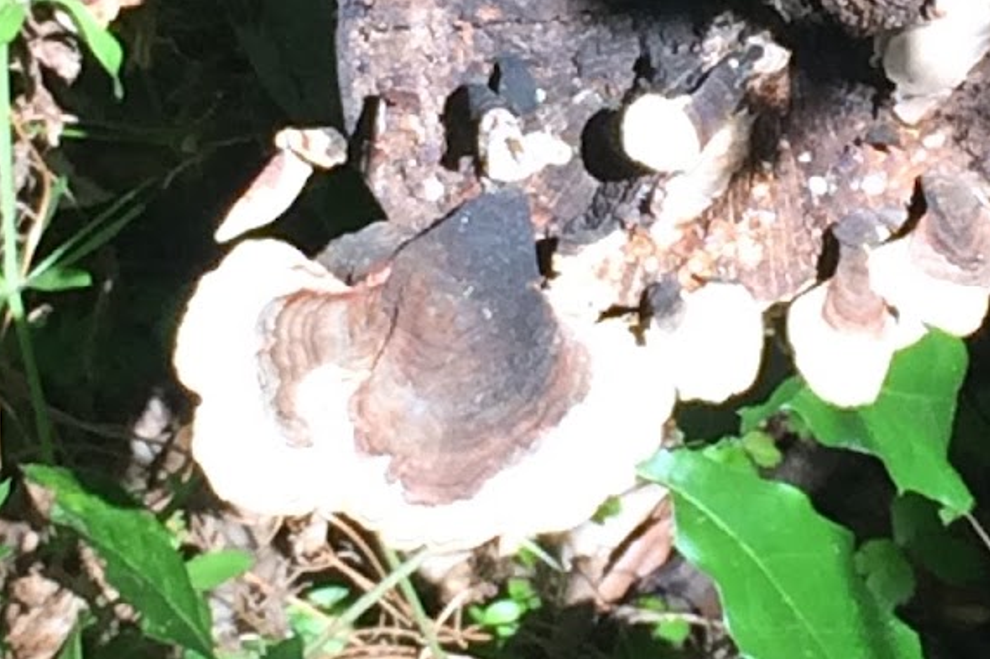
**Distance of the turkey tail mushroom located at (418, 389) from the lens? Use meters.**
0.375m

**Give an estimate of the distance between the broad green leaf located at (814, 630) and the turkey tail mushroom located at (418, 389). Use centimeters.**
9.3cm

